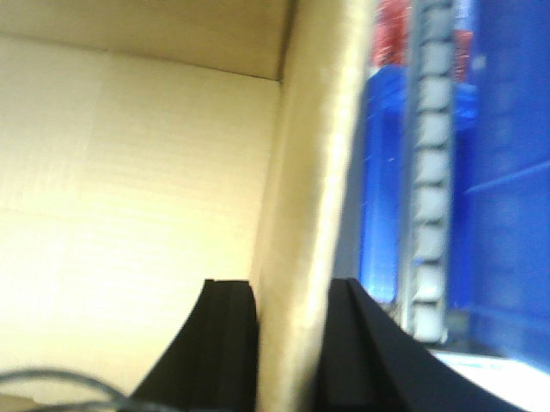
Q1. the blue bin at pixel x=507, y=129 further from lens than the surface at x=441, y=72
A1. Nope.

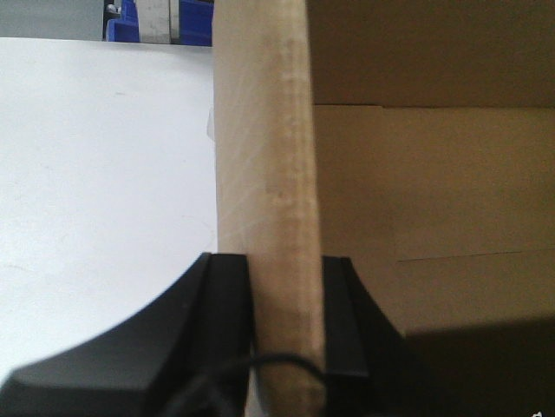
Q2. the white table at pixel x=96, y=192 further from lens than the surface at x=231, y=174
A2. Yep.

